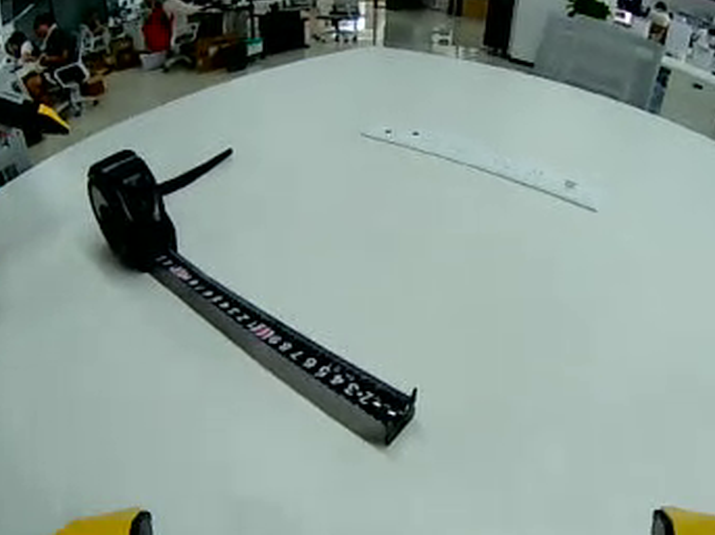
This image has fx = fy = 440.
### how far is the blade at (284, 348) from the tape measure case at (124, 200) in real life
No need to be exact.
As the crow flies, the tape measure case at (124, 200) to the blade at (284, 348) is 18 cm.

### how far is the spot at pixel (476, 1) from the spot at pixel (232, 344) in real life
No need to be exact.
As the crow flies, the spot at pixel (232, 344) to the spot at pixel (476, 1) is 637 cm.

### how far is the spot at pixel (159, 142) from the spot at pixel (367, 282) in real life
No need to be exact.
As the crow flies, the spot at pixel (367, 282) to the spot at pixel (159, 142) is 43 cm.

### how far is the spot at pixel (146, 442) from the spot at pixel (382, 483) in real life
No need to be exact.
As the crow flies, the spot at pixel (382, 483) to the spot at pixel (146, 442) is 13 cm.

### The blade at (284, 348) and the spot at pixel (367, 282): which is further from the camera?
Out of the blade at (284, 348) and the spot at pixel (367, 282), the one further from the camera is the spot at pixel (367, 282).

